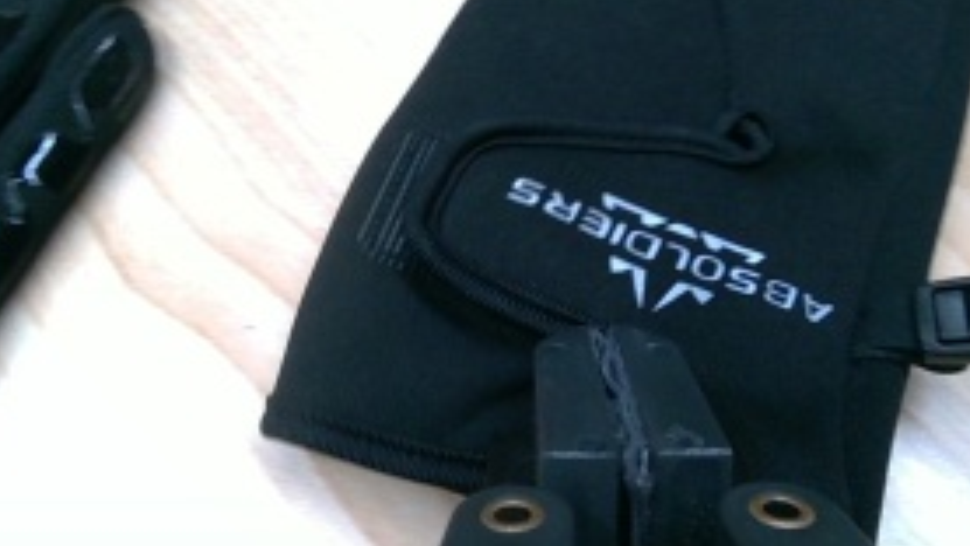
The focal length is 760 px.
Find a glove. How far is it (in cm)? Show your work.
Location: (656, 162)
Opposite edges: (384, 132), (929, 246)
Size in pixels = sqrt((929 - 384)**2 + (246 - 132)**2) = 557 px
True size ~ 9.2 cm
Distance from the camera = focal length * true size / size in pixels = 760 * 9.2 / 557 = 12.6 cm
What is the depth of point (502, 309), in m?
0.106
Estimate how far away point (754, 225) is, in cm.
11.7
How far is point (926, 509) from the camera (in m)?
0.120
